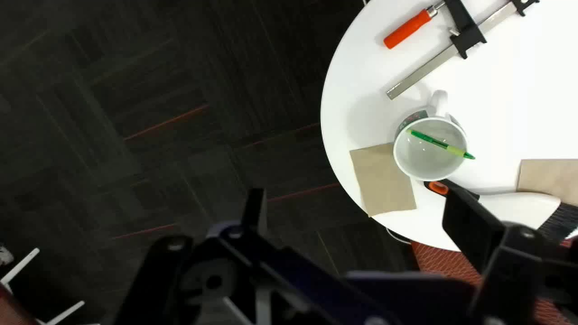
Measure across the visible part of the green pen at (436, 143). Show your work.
Real span: about 12.3 cm
Edge pixels: (407, 131), (474, 159)
Span in the image = sqrt((474 - 407)^2 + (159 - 131)^2) = 73 px
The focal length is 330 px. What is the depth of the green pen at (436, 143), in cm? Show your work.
Distance = focal length * real span / span in the image = 330 * 12.3 / 73 = 55.6 cm
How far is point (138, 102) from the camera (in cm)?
165.6
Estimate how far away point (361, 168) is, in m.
0.717
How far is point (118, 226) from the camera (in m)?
2.140
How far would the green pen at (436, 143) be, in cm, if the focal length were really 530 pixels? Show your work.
Distance = focal length * real span / span in the image = 530 * 12.3 / 73 = 89.3 cm
